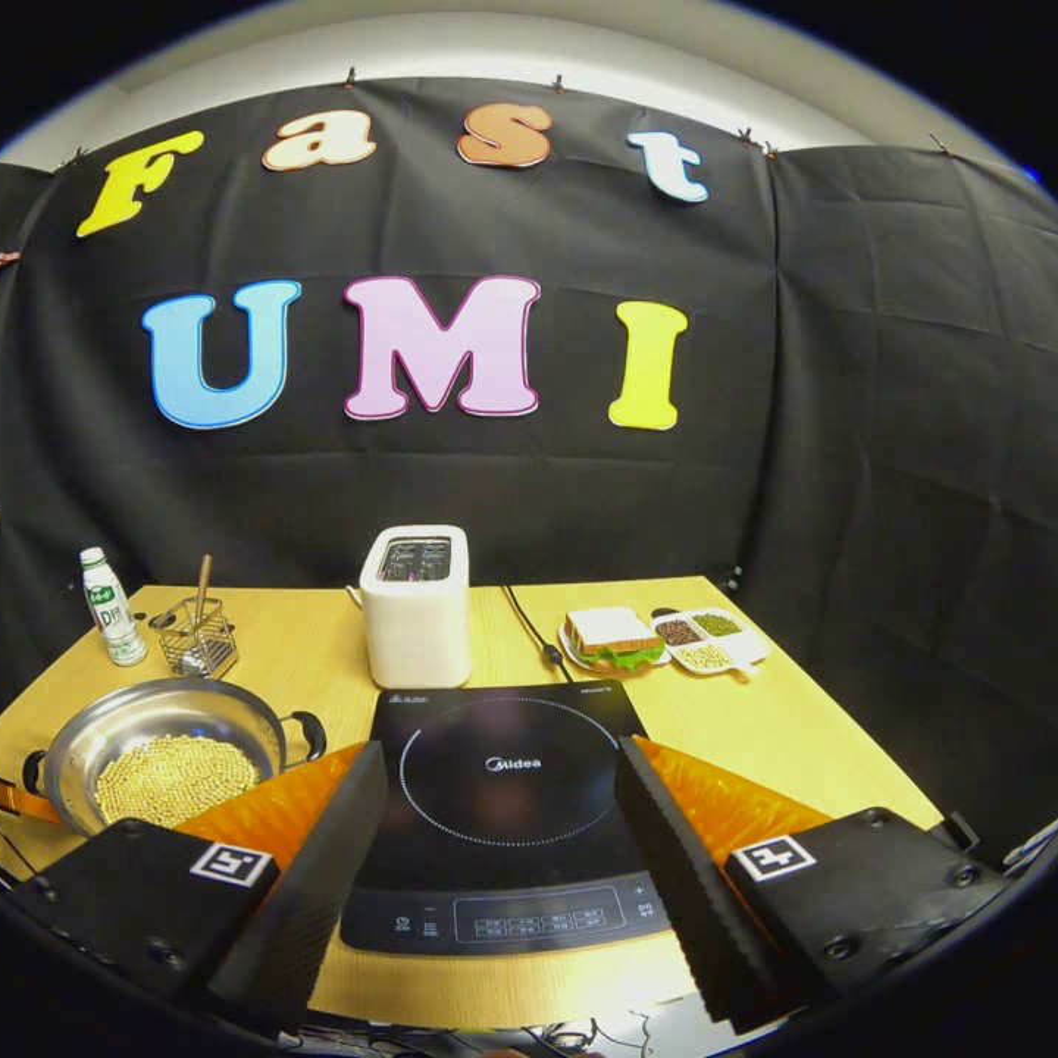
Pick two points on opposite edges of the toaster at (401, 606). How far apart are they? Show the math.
True span ≈ 11.8 cm
Endpoints: (364, 608), (468, 605)
Span in the image = √((468 − 364)² + (608 − 605)²) = 104 px
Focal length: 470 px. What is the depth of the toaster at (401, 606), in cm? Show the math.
Depth = focal length × true span / span in the image = 470 × 11.8 / 104 = 53.3 cm
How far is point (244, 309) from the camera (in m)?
0.704
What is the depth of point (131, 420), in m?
0.713
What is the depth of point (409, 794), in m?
0.353
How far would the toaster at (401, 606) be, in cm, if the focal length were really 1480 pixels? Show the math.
Depth = focal length × true span / span in the image = 1480 × 11.8 / 104 = 167.9 cm
